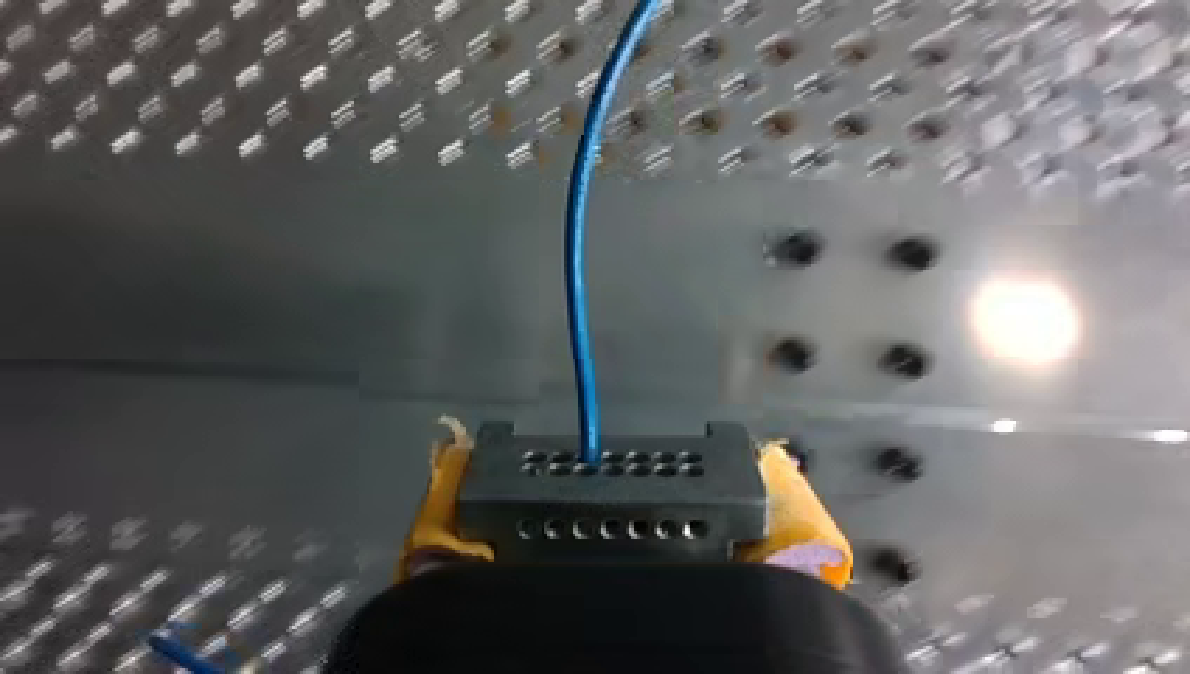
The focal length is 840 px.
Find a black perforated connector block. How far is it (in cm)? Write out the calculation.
Position in the image: (666, 504)
Edges: (461, 492), (764, 492)
Apparent span = 764 - 461 = 303 px
Real span ≈ 3.9 cm
Depth = focal length * real span / apparent span = 840 * 3.9 / 303 = 10.8 cm
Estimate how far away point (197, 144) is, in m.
0.248
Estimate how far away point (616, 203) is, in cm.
23.8
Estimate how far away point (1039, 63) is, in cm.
22.2
